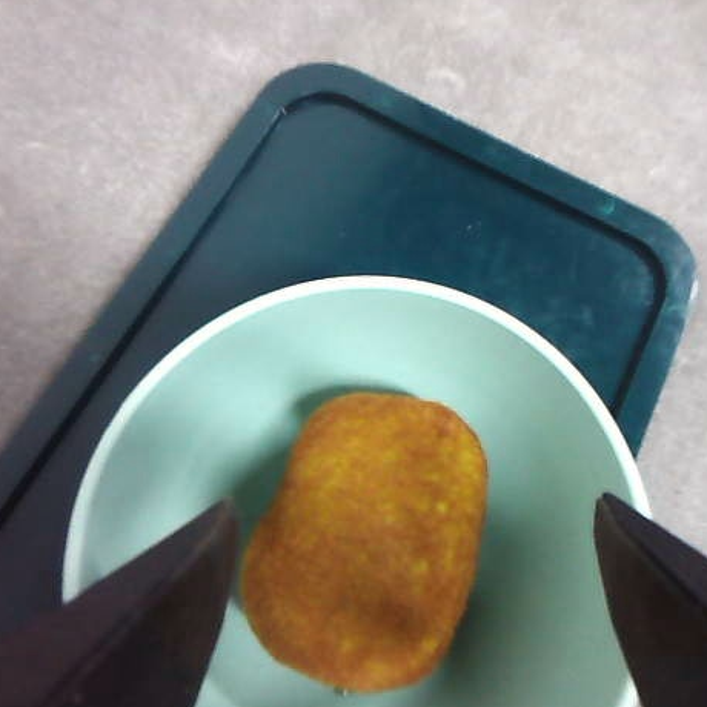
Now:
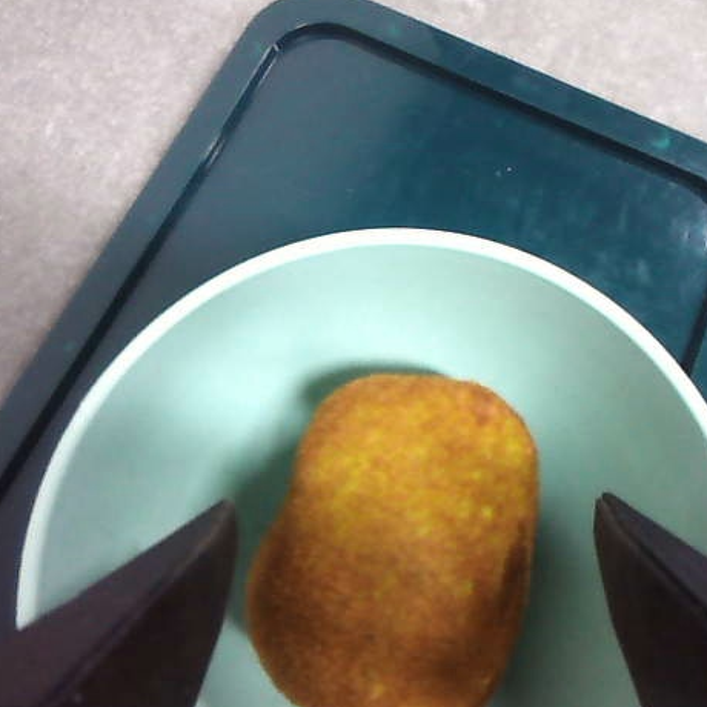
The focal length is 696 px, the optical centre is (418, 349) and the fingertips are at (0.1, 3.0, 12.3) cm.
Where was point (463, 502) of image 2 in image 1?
[423, 498]
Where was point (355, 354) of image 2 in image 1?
[341, 375]
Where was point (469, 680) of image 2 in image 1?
[421, 641]
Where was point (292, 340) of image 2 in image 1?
[289, 363]
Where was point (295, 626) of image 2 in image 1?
[283, 592]
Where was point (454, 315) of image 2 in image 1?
[424, 348]
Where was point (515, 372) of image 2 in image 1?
[473, 396]
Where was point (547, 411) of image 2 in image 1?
[498, 429]
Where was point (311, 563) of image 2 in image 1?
[297, 542]
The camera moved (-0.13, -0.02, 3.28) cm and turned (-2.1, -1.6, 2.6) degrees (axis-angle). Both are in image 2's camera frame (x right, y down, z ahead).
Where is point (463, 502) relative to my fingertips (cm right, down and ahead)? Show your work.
Same point in image 1: (423, 498)
Lens distortion: small
Without the rotation = (423, 498) rotated by (2.1, 1.6, -2.6) degrees = (448, 471)
Disparity in y = 471 − 502 = -31 px
Pixels from centre = 471 − 349 = 122 px
Depth = (focal length × move down − pixels from centre × move ahead) / disparity = (696 × (-0.02) − 122 × 3.28) / (-31) = (-13.92 − 400.16) / (-31) = -414.08 / (-31) = 13.4 cm
Right of the camera = (x − centre x) × depth / focal length = (463 − 418) × 13.4 / 696 = 0.9 cm
Down from the camera = (y − centre y) × depth / focal length = (502 − 349) × 13.4 / 696 = 2.9 cm
From the fingertips = (right, down, depth) − fingertips = (0.9, 2.9, 13.4) − (0.1, 3.0, 12.3) = (0.8, -0.1, 1.1) cm
Between the fingers? maybe
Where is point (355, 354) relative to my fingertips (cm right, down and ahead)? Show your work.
Same point in image 1: (341, 375)
Lens distortion: small
Without the rotation = (341, 375) rotated by (2.1, 1.6, -2.6) degrees = (361, 352)
Disparity in x = 361 − 355 = 6 px, too small to triangulate
Depth ≈ 16.1 cm
Right of the camera = (x − centre x) × depth / focal length = (355 − 418) × 16.1 / 696 = -1.5 cm
Down from the camera = (y − centre y) × depth / focal length = (354 − 349) × 16.1 / 696 = 0.1 cm
From the fingertips = (right, down, depth) − fingertips = (-1.5, 0.1, 16.1) − (0.1, 3.0, 12.3) = (-1.6, -2.9, 3.8) cm
Between the fingers? no
